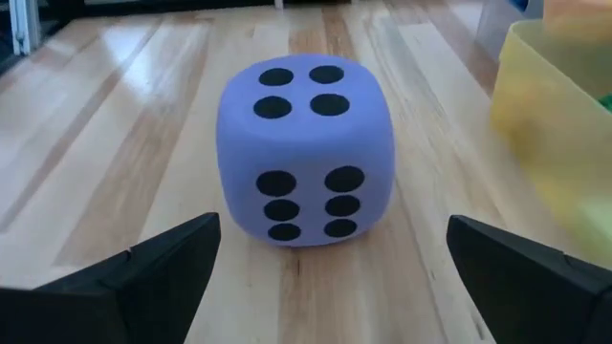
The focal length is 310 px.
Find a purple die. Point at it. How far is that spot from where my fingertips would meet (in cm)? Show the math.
Where the fingertips would meet: at (336, 225), depth ≈ 10.9 cm
Purple die: at (304, 129), depth ≈ 12.6 cm
Ahead = object depth − fingertip depth = 12.6 − 10.9 = 1.7 cm
Right of the fingertips ≈ -1.1 cm
Down from the fingertips ≈ -3.6 cm
Straight-line distance = √(ahead² + right² + down²) = √(1.7² + (-1.1)² + (-3.6)²) = 4.1 cm
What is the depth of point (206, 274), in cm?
9.4
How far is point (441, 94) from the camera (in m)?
0.273
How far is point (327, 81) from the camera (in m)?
0.147
